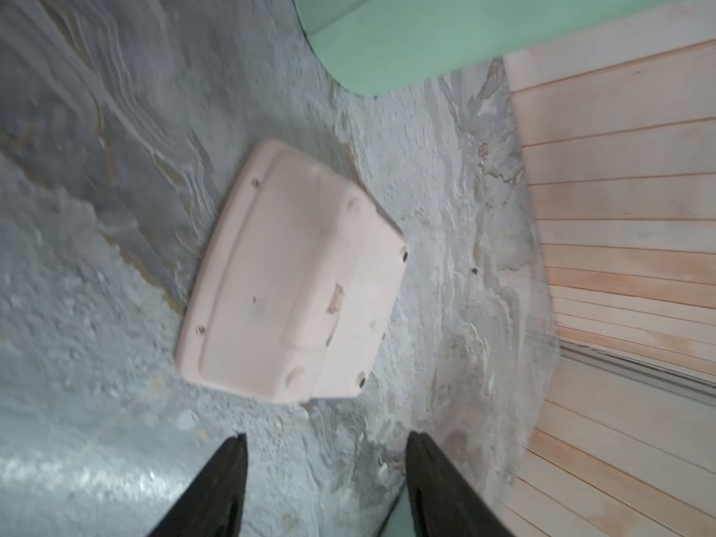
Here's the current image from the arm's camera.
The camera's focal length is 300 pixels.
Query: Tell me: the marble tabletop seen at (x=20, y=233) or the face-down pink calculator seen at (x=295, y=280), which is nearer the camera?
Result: the marble tabletop
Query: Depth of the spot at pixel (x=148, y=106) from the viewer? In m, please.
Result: 0.11 m
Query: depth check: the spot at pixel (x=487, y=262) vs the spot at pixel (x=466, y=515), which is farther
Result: the spot at pixel (x=487, y=262)
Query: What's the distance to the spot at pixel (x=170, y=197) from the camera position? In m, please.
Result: 0.12 m
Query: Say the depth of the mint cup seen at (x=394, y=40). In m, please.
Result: 0.14 m
